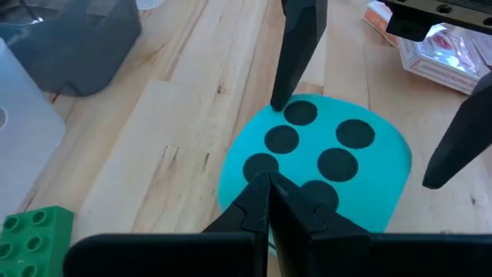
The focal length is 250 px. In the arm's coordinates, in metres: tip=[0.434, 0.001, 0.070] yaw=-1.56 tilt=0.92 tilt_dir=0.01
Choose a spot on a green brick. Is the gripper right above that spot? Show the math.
Green brick: at (36, 233)
Going straight down, the gripper lands at: (261, 229)
Error right in the picture ≈ -0.144 m
Error up in the picture ≈ -0.008 m
Picture right, in the arm's axes = (cos(yaw), sin(yaw)) = (cos(-1.56), sin(-1.56)) = (0.011, -1.000)
Picture up, in the arm's axes = (-sin(yaw), cos(yaw)) = (1.000, 0.011)
Move = error right × picture right + error up × picture up = -0.144 × (0.011, -1.000) + (-0.008) × (1.000, 0.011) = (-0.010, 0.144) m
Target = tip + move = (0.434, 0.001) + (-0.010, 0.144) = (0.424, 0.145) m
Length of the move = √((-0.010)² + 0.144²) = 0.144 m
Lined up (within 0.02 m)? 0.144 ≥ 0.02, so no
